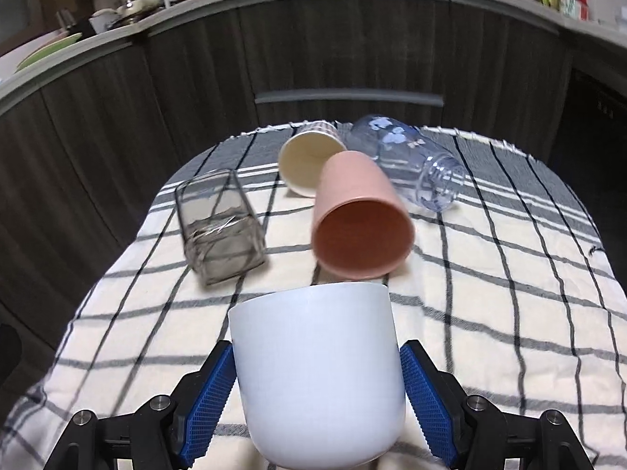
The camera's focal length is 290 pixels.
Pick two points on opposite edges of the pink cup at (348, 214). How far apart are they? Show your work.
Actual size ≈ 6.6 cm
Edges: (313, 212), (409, 219)
Size in the image = √((409 − 313)² + (219 − 212)²) = 96 px
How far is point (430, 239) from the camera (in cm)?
25.1
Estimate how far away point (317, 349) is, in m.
0.087
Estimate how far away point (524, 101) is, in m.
0.609
